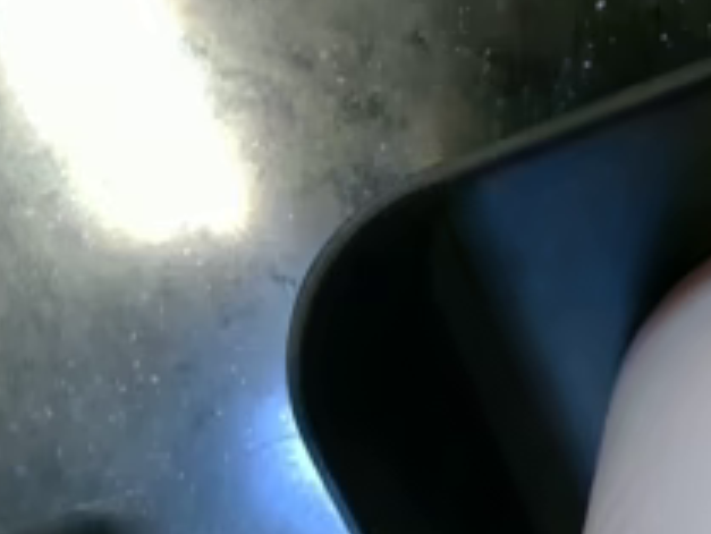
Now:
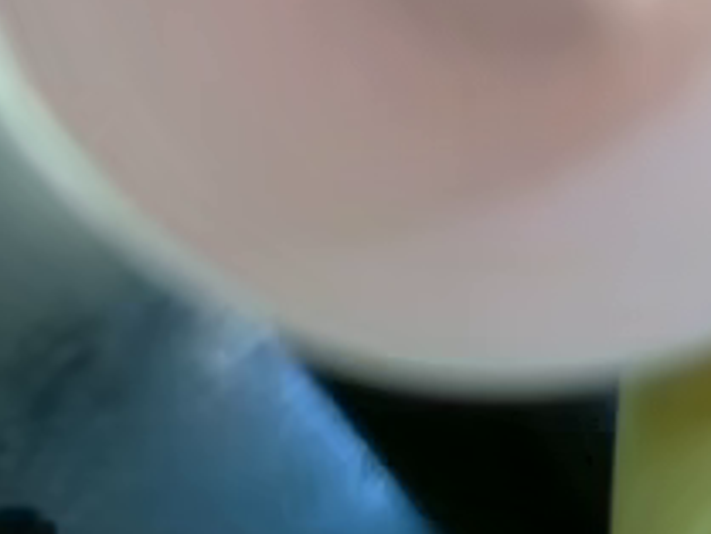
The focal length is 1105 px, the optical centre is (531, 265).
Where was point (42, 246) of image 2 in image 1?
out of view
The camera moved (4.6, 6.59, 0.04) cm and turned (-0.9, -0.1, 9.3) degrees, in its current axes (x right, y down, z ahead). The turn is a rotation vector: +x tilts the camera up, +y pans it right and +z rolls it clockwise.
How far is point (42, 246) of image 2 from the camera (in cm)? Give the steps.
In image 1: out of view, so can't triangulate
Depth by eye ≈ 16.4 cm
